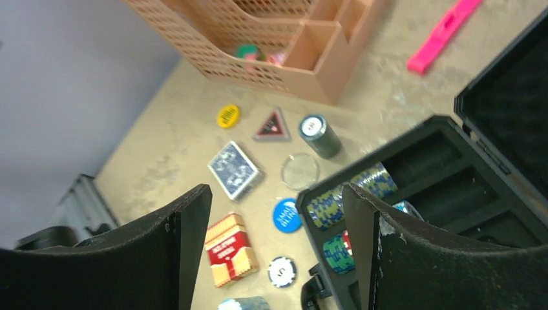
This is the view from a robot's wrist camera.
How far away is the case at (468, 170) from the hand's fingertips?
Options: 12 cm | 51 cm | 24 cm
24 cm
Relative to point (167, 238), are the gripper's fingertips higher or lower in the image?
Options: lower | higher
higher
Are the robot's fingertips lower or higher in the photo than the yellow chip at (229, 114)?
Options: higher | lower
lower
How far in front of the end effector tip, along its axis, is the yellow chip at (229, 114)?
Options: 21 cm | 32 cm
32 cm
